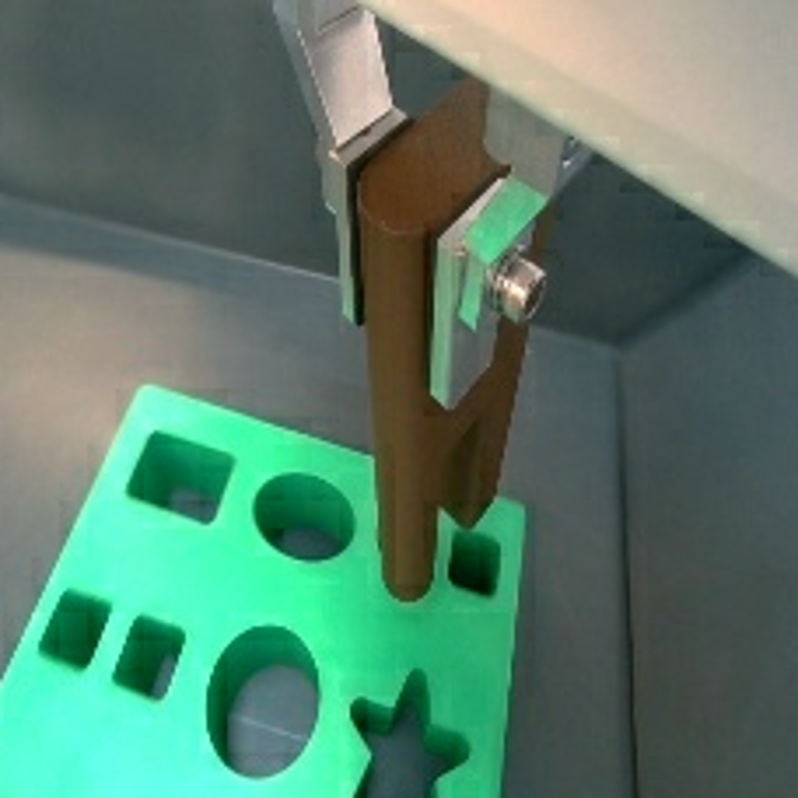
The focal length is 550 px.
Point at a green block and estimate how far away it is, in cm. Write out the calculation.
Position in the image: (180, 579)
Opposite edges: (23, 637), (507, 681)
Size in pixels = √((507 − 23)² + (681 − 637)²) = 486 px
Real size ≈ 23.4 cm
Depth = focal length × real size ÷ size in pixels = 550 × 23.4 ÷ 486 = 26.5 cm
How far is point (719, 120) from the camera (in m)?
0.064
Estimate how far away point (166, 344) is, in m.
0.401
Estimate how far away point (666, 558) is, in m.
0.324
